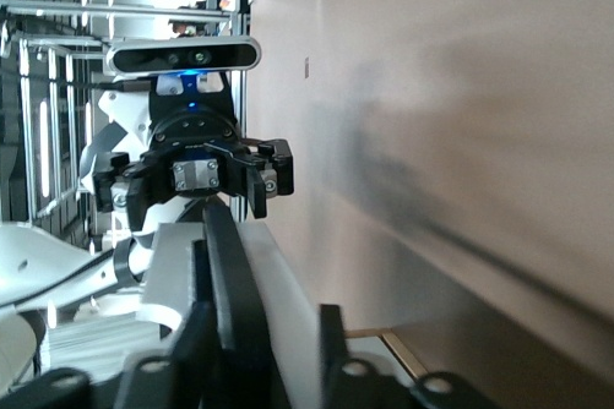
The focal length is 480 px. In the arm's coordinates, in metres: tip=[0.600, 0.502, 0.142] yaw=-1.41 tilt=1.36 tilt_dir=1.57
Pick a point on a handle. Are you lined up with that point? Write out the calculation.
Handle: at (223, 267)
Going straight down, the gripper lands at: (605, 300)
Gap right in the picture ≈ 0.006 m (measured in the arm's xy plane; from this camera angle, the point appears left of the landing spot)
Gap up in the picture ≈ 0.023 m
Picture right, in the arm's axes = (cos(yaw), sin(yaw)) = (cos(-1.41), sin(-1.41)) = (0.160, -0.987)
Picture up, in the arm's axes = (-sin(yaw), cos(yaw)) = (0.987, 0.160)
Move = gap right · picture right + gap up · picture up = 0.006 · (0.160, -0.987) + 0.023 · (0.987, 0.160) = (0.024, -0.002) m
Target = tip + move = (0.600, 0.502) + (0.024, -0.002) = (0.624, 0.500) m
Distance to move = √(0.024² + (-0.002)²) = 0.024 m
Lined up (within 0.02 m)? 0.024 ≥ 0.02, so no
